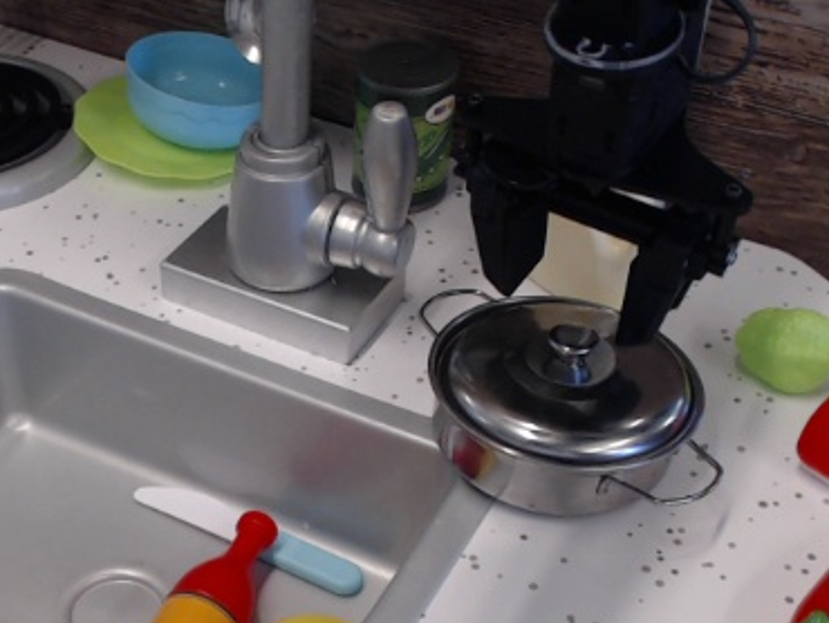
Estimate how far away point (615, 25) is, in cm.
39.0
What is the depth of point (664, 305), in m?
0.449
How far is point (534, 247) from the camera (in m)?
0.500
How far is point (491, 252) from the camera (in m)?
0.482
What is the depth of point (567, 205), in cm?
45.7
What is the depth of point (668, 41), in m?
0.396
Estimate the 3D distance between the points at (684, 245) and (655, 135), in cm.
3.7
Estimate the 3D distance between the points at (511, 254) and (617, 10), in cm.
11.2
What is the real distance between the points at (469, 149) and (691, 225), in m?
0.084
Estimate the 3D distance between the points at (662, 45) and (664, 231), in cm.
6.1
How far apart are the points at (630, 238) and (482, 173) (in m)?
0.054
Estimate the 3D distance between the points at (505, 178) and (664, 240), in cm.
6.0
